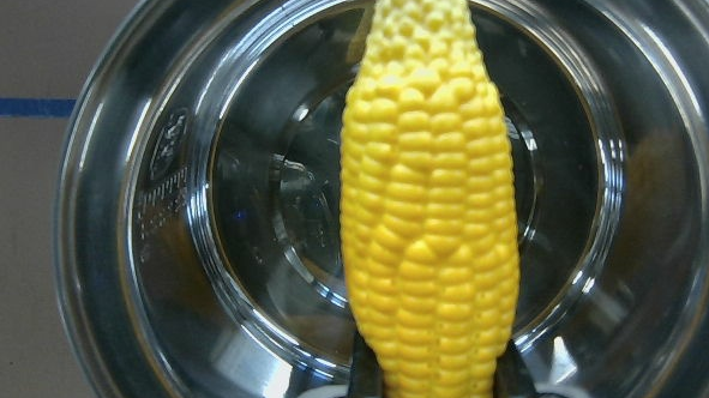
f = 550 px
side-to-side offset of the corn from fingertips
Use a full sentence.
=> Laterally, the corn lies away from the gripper tips by 0.3 cm left.
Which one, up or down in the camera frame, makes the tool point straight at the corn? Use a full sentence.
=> To line up on the corn, the camera view shows the gripper should go up.
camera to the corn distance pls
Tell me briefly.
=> The corn is at a depth of 12.9 cm.
